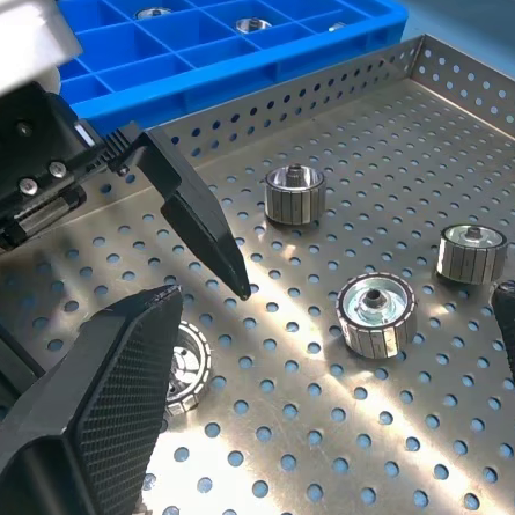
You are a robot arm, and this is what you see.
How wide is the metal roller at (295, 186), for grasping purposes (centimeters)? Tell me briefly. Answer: I'd estimate 3.6 centimetres.
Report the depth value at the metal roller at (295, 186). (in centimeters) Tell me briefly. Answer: The depth is 28.2 centimetres.
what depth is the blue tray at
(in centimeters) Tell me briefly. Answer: Around 33.7 centimetres.
